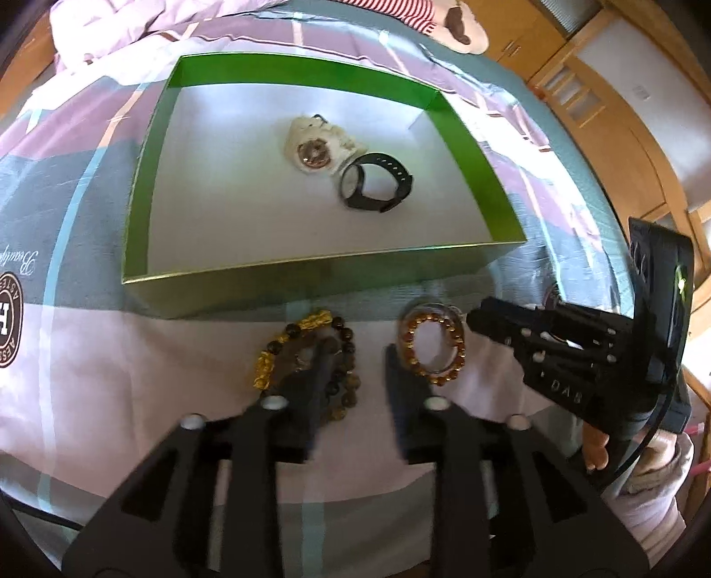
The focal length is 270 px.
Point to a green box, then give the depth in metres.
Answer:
(310, 262), 0.120 metres

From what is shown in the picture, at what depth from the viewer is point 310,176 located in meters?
0.22

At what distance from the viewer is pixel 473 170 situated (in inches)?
9.29

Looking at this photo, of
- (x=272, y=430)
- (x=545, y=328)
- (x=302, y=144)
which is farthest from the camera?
(x=302, y=144)

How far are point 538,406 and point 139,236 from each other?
0.38 m

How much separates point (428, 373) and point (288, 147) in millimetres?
218

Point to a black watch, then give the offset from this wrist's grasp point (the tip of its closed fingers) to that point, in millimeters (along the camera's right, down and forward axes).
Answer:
(376, 187), offset (20, -123, 113)

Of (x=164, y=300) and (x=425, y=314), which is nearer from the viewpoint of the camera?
(x=164, y=300)

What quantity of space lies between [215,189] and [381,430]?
0.22 meters

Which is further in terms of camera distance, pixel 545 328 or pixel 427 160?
pixel 427 160

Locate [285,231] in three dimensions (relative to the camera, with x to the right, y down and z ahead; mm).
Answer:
(-51, -38, 195)

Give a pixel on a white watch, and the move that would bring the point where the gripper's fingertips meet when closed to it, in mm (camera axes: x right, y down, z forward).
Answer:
[318, 148], offset (-29, -142, 69)

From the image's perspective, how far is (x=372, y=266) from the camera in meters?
0.15

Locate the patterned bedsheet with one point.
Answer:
(89,355)

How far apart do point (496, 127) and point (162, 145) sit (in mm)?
562

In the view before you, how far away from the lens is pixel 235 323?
161mm

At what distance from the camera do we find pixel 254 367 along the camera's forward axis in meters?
0.16

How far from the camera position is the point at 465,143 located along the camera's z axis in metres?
0.23

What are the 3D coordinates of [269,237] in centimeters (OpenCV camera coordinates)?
(-6.1, -3.2, 18.8)

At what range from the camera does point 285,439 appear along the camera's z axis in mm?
67

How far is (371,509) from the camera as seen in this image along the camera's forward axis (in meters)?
0.14

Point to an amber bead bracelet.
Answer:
(433, 347)
